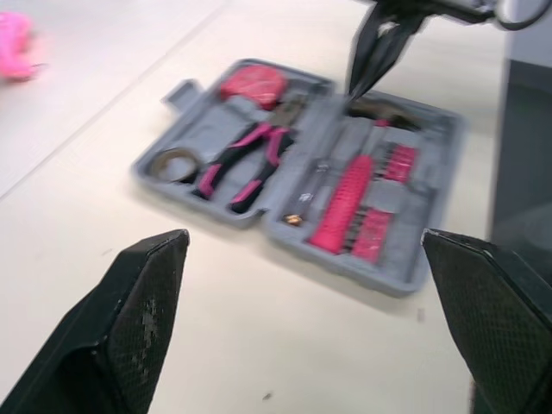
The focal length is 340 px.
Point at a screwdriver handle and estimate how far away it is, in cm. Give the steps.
Position in the image: (329, 237)
Edge pixels: (332, 196), (356, 208)
Span in the image = sqrt((356 - 332)^2 + (208 - 196)^2) = 27 px
Real span ≈ 2.0 cm
Distance from the camera = focal length * real span / span in the image = 340 * 2.0 / 27 = 25.2 cm
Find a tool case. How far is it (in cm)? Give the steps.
Position in the image: (403, 204)
Edge pixels: (164, 133), (443, 209)
Span in the image = sqrt((443 - 164)^2 + (209 - 133)^2) = 289 px
Real span ≈ 24.4 cm
Distance from the camera = focal length * real span / span in the image = 340 * 24.4 / 289 = 28.7 cm
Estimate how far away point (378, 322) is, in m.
0.23
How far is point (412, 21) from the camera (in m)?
0.25
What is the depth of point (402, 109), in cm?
32.6
